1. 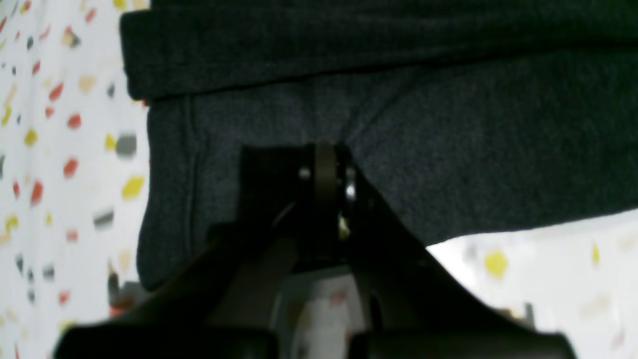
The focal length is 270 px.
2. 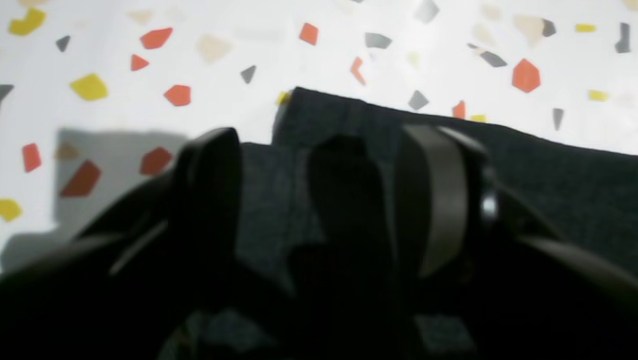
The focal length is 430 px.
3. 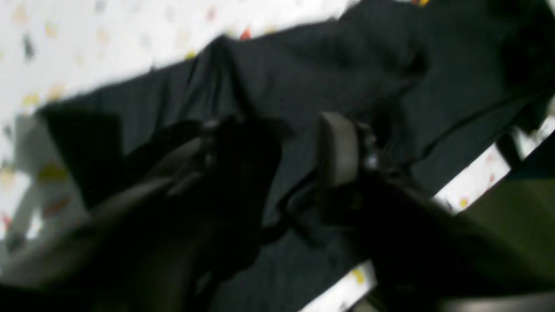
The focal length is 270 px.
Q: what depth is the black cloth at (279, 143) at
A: 0.161 metres
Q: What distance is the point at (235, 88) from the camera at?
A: 0.160 metres
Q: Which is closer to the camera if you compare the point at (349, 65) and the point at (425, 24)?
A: the point at (349, 65)
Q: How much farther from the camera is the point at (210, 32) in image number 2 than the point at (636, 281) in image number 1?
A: 0.071 metres
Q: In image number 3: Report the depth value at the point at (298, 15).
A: 0.189 metres
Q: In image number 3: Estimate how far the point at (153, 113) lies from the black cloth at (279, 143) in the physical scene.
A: 0.075 metres
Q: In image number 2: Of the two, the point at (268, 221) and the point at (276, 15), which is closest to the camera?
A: the point at (268, 221)
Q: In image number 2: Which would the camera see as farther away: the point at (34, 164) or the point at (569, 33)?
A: the point at (569, 33)
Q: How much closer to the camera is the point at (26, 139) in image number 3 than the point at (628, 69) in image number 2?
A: 0.037 metres
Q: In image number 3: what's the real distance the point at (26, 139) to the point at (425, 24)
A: 0.283 metres
